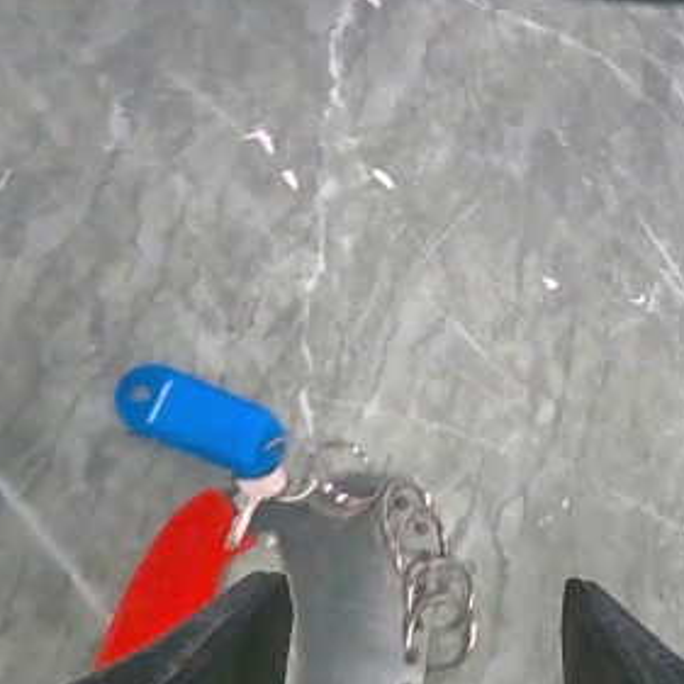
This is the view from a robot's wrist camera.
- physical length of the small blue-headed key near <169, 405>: 49 millimetres
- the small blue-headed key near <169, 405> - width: 21 millimetres
